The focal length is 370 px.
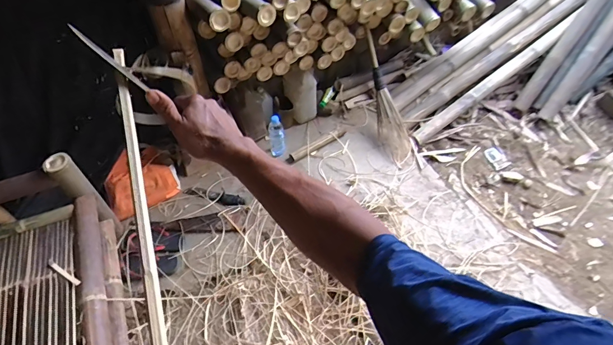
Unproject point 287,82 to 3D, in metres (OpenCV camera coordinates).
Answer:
(-0.085, -0.408, 1.701)

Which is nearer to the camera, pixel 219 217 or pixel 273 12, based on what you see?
pixel 273 12

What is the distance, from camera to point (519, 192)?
153.8cm

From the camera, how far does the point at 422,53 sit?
209.6cm

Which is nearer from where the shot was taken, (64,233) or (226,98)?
(64,233)

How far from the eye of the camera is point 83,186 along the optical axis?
47.53 inches

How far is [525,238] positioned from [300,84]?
43.84 inches

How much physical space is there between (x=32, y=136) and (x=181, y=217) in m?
0.630

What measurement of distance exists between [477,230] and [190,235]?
1130mm

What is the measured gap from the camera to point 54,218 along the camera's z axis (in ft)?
3.972

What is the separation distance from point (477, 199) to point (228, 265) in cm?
104.5

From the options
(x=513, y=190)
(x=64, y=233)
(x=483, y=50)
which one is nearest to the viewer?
(x=64, y=233)

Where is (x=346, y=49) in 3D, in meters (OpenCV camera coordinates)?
(0.176, -0.539, 1.642)

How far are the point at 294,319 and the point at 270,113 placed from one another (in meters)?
0.896

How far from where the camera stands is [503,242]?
1.423 m

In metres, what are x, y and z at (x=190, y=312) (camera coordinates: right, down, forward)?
(-0.408, 0.495, 1.321)

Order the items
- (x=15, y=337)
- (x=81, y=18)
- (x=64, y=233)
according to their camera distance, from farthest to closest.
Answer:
(x=81, y=18) → (x=64, y=233) → (x=15, y=337)

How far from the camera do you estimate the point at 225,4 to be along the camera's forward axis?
123.1cm

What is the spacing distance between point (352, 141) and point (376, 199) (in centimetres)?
34.0

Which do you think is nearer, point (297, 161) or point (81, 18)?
point (81, 18)

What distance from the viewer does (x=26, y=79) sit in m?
1.362

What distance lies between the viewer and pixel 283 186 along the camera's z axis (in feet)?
1.433

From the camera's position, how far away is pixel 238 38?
1278 millimetres
